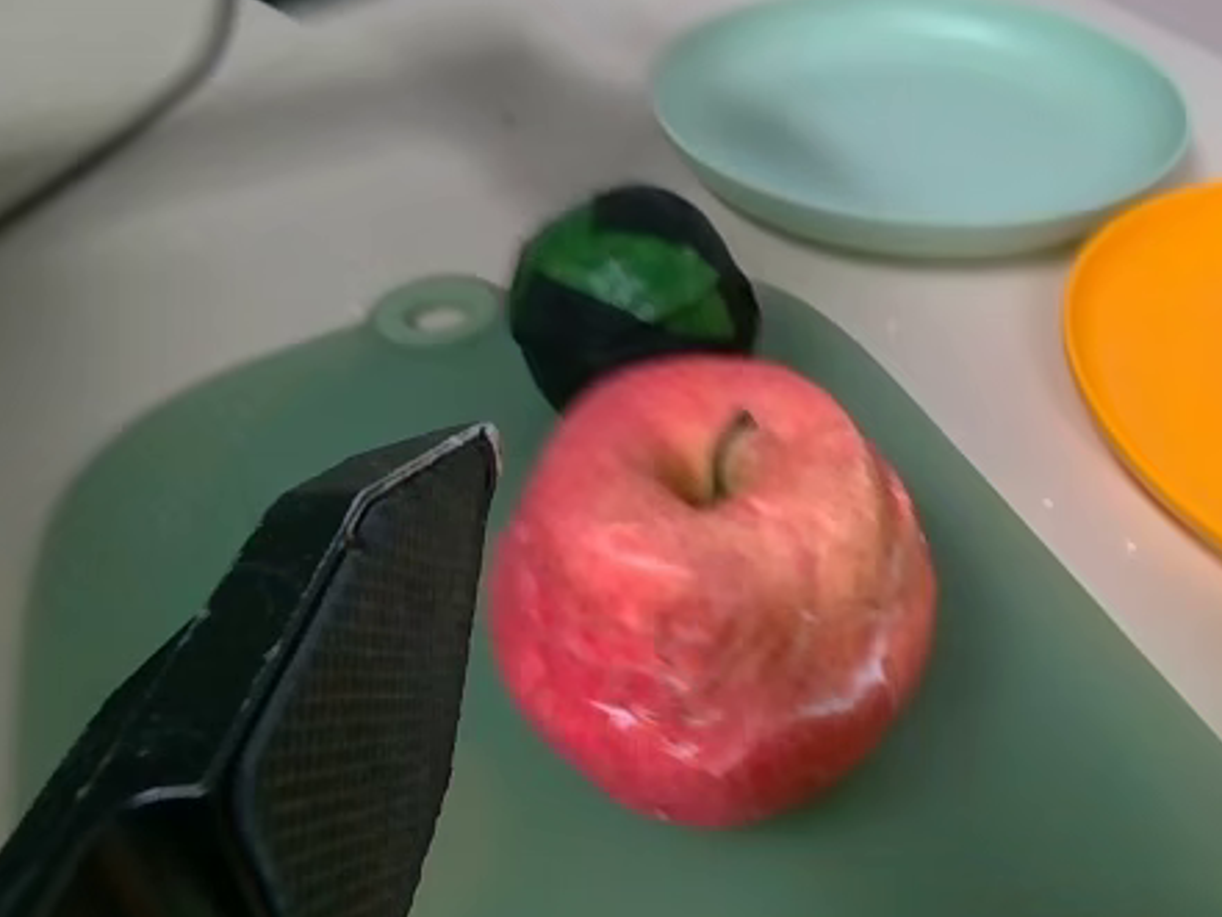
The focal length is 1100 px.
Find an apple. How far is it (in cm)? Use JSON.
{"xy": [716, 574], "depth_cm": 17.0}
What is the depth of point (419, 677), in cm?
8.0
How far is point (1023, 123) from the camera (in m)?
0.428
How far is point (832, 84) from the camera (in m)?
0.453
